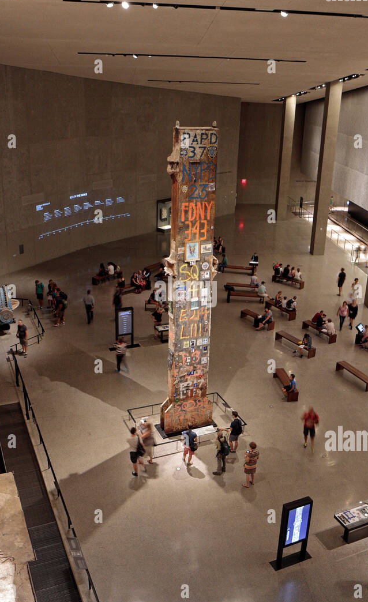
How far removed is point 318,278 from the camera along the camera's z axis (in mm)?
24182

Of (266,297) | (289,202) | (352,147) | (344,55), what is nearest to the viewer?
(344,55)

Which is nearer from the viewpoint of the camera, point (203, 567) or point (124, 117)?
point (203, 567)

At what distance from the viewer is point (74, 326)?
18.4 m

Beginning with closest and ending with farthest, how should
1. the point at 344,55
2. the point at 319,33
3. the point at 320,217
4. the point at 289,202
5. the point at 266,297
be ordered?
1. the point at 319,33
2. the point at 344,55
3. the point at 266,297
4. the point at 320,217
5. the point at 289,202

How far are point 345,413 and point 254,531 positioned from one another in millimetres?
4907

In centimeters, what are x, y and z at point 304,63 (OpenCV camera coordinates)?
(396, -783, 1893)

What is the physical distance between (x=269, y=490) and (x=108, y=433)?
3823mm

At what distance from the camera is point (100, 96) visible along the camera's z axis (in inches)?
1057

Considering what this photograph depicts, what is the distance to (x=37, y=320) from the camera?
18363mm

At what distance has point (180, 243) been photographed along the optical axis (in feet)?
37.9

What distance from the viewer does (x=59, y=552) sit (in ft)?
31.2

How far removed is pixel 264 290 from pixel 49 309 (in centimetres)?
778

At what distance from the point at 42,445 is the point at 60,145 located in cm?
1636

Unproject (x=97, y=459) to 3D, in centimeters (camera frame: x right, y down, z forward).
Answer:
(-182, 332, 1180)

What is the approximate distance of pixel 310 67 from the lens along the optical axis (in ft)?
66.5

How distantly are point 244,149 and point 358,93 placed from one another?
12.3 m

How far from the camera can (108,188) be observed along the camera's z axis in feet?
93.7

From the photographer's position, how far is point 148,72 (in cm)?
2269

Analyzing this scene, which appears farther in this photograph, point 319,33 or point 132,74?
point 132,74

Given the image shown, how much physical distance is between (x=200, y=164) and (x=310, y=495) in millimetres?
6867

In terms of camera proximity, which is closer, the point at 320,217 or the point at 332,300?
the point at 332,300

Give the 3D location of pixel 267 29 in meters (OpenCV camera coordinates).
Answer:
(1.84, -5.94, 12.62)
